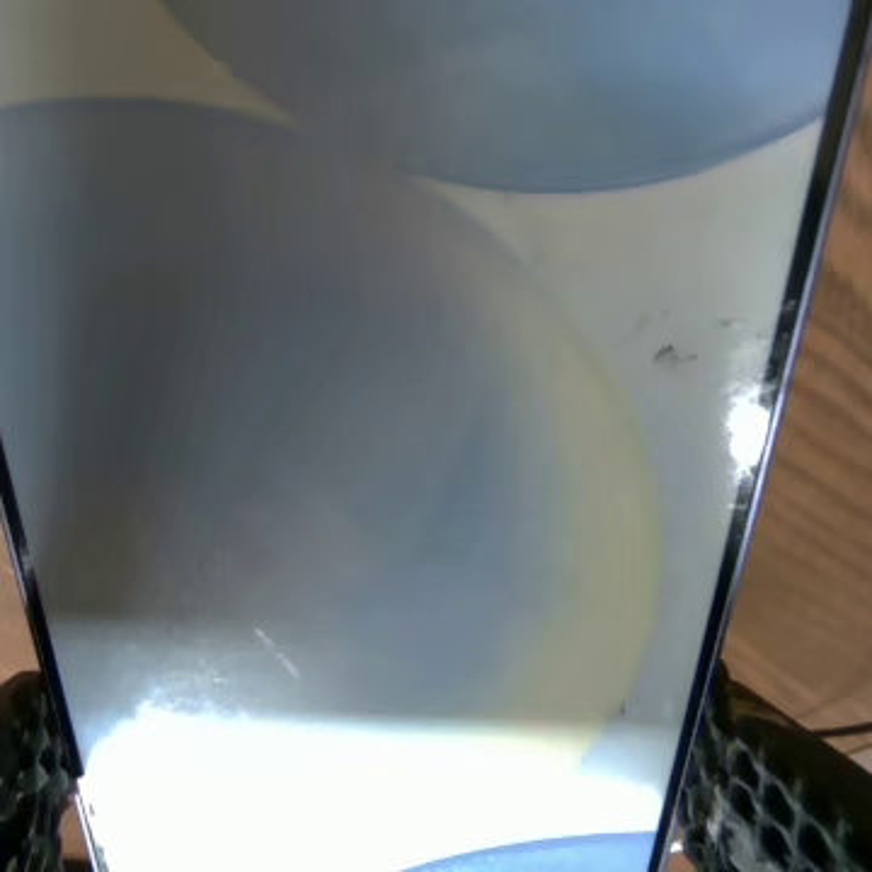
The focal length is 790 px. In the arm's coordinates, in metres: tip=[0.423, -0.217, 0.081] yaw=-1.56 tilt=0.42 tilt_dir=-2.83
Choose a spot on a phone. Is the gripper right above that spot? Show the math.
Phone: pixel (379, 250)
Going straight down, the gripper lands at: (382, 715)
Error right in the picture ≈ 0.002 m
Error up in the picture ≈ 0.055 m
Picture right, in the arm's axes = (cos(yaw), sin(yaw)) = (cos(-1.56), sin(-1.56)) = (0.011, -1.000)
Picture up, in the arm's axes = (-sin(yaw), cos(yaw)) = (1.000, 0.011)
Move = error right · picture right + error up · picture up = 0.002 · (0.011, -1.000) + 0.055 · (1.000, 0.011) = (0.055, -0.001) m
Goal = tip + move = (0.423, -0.217) + (0.055, -0.001) = (0.478, -0.218) m
Length of the move = √(0.055² + (-0.001)²) = 0.055 m
Lined up (within 0.02 m)? 0.055 ≥ 0.02, so no
